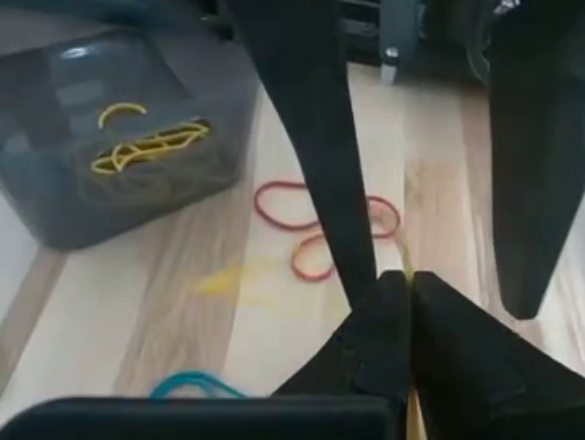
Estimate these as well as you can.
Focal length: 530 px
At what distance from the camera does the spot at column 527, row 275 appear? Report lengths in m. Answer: 0.104m
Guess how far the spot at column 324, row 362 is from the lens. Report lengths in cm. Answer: 6.7cm
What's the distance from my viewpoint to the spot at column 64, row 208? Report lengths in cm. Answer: 26.4cm
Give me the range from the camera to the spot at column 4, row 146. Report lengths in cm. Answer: 33.3cm
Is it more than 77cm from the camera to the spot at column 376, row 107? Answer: No
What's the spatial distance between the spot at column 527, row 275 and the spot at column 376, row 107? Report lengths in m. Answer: 0.291m
